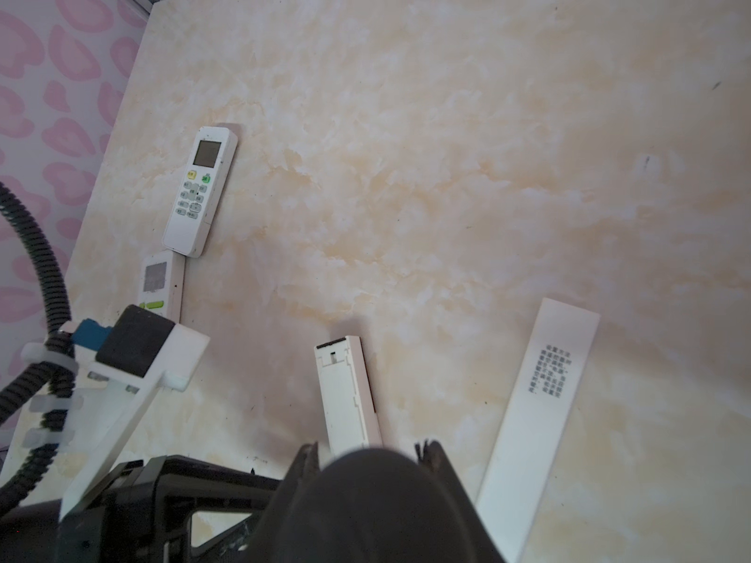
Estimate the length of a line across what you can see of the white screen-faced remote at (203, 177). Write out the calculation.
Physical span ≈ 13.0 cm
Endpoints: (179, 252), (220, 127)
Span in pixels = √((220 - 179)² + (252 - 127)²) = 132 px
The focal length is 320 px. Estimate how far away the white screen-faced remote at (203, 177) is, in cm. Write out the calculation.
Distance = focal length · physical span / span in pixels = 320 · 13.0 / 132 = 31.5 cm
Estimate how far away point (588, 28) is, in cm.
20.3
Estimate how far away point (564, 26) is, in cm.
21.0
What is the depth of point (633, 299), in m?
0.17
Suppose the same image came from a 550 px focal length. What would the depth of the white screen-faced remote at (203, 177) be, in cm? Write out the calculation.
Distance = focal length · physical span / span in pixels = 550 · 13.0 / 132 = 54.2 cm
